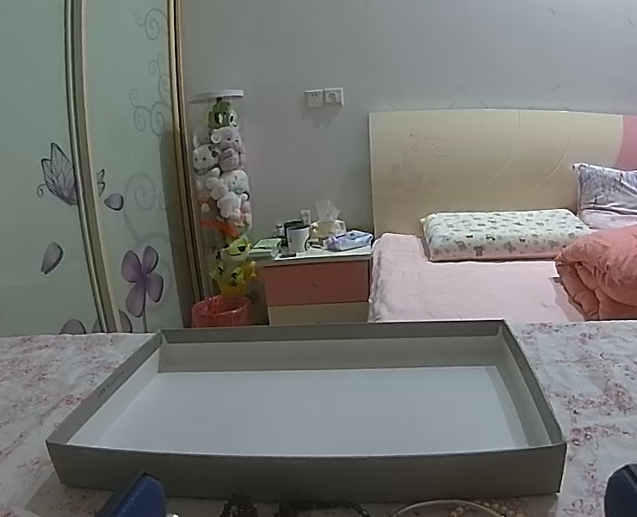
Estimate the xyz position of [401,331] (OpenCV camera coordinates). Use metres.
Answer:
(0.072, 0.064, 0.455)

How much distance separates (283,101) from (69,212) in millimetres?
1133

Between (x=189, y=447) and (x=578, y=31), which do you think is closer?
(x=189, y=447)

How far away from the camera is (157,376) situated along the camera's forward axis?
46.5 cm

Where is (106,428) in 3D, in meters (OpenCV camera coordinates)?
(-0.168, 0.126, 0.374)

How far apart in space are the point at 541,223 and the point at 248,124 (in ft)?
4.425

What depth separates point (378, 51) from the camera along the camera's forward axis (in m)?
2.230

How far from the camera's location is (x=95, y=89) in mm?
1667

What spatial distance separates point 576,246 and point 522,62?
1.124m

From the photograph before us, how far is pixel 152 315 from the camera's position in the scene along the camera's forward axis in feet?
6.769

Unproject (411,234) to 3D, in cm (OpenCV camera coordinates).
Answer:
(40.7, -10.9, 230.2)

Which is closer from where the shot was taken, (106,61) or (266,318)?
(106,61)

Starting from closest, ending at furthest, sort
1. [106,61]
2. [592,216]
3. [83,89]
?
[83,89]
[106,61]
[592,216]

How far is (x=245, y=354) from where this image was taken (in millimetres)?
472

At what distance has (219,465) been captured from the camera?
27.6 centimetres

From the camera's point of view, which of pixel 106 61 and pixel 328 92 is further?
pixel 328 92

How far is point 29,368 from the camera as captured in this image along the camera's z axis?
1.701ft

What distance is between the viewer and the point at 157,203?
2168 mm

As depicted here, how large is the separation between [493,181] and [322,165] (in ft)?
2.489

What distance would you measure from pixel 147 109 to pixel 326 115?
78.3 centimetres

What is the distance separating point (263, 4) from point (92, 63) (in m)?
0.937

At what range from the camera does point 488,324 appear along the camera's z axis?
44.1cm

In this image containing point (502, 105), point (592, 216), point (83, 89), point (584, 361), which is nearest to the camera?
point (584, 361)
